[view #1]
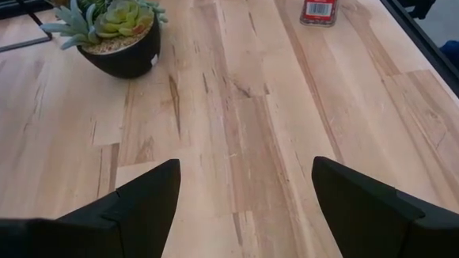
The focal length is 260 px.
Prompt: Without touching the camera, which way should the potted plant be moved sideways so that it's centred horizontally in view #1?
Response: Right

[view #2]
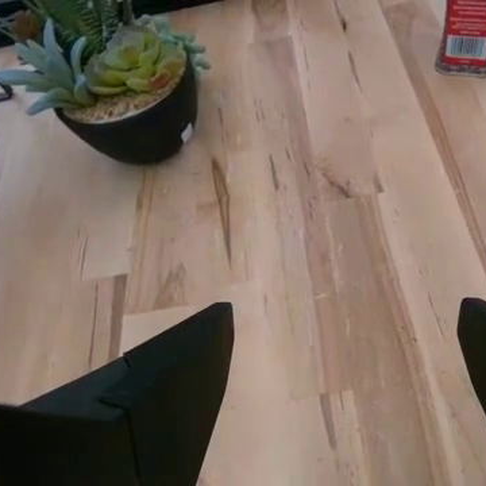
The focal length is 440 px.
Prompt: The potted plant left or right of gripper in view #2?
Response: Left

